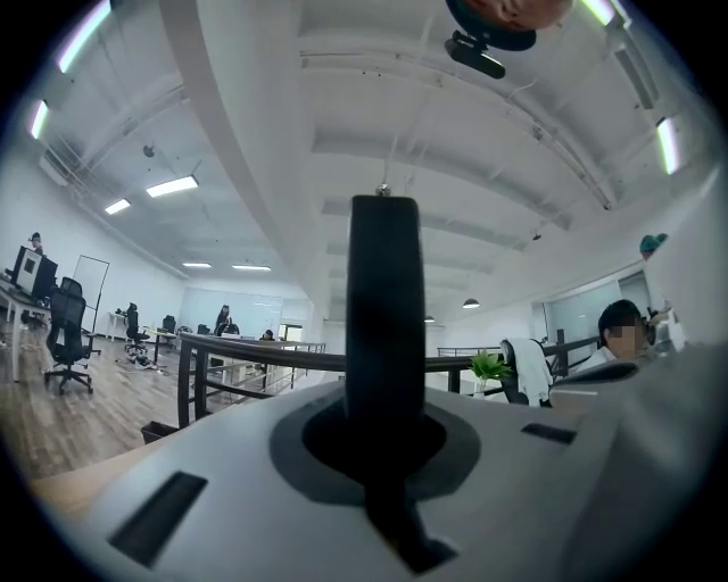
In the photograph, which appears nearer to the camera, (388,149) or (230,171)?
(230,171)

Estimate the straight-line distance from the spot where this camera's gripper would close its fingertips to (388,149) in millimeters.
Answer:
2740

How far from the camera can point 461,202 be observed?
2.677 metres

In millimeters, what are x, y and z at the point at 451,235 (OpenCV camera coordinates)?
(1935, -1258, 3514)

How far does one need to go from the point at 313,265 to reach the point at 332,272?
180.7cm

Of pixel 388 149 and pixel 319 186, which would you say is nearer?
pixel 388 149

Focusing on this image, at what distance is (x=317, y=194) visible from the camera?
283.1cm

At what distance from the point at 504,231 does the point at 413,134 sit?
297.2 cm

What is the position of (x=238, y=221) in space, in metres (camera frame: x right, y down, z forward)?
(-2.775, -1.560, 3.123)

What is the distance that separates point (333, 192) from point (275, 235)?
158.5 cm

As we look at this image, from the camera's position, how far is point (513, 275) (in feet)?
12.707

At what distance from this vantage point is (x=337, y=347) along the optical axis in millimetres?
5785

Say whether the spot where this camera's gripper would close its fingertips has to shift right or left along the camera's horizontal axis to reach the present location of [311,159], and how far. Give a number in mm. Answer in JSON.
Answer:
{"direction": "left", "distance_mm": 788}

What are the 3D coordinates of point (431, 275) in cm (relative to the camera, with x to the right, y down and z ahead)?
(210.3, -50.8, 516.9)

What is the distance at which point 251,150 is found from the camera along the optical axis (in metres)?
0.897

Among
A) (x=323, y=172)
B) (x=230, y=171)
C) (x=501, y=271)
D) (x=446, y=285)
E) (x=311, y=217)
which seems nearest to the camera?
(x=230, y=171)

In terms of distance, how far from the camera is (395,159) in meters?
2.005

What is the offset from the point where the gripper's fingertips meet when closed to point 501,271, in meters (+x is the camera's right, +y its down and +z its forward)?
(4.009, -0.665, 4.158)

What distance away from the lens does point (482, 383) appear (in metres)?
0.552

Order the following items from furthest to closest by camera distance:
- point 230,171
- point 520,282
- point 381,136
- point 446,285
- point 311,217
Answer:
point 446,285
point 520,282
point 311,217
point 381,136
point 230,171

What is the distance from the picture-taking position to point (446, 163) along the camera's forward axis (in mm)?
2028

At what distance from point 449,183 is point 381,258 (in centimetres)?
316.5

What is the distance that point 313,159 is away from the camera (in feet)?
6.858

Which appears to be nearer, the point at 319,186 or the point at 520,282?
the point at 319,186

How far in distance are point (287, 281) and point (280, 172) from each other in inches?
146.61

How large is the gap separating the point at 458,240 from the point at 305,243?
3337 millimetres
